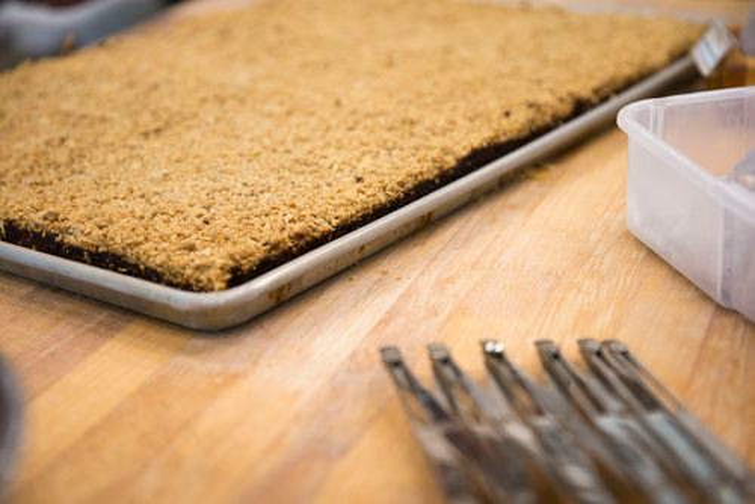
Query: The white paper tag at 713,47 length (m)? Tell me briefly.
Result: Around 0.05 metres long.
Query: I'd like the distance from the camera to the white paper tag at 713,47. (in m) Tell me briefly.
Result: I'd estimate 1.27 metres.
